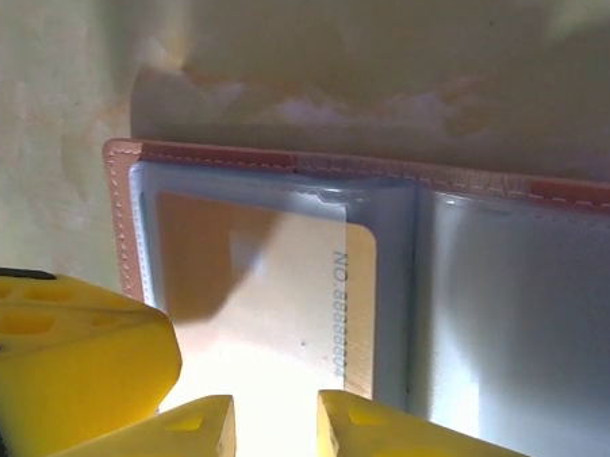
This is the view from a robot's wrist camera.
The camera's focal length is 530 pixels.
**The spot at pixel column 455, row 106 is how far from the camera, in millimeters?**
around 88 mm

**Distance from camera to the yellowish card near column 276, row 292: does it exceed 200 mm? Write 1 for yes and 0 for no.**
0

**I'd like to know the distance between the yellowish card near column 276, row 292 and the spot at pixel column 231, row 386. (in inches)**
around 1.3 in

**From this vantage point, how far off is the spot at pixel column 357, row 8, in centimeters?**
around 9.2 cm

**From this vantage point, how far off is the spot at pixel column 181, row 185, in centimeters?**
around 11.5 cm

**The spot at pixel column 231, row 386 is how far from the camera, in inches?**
around 4.9 in

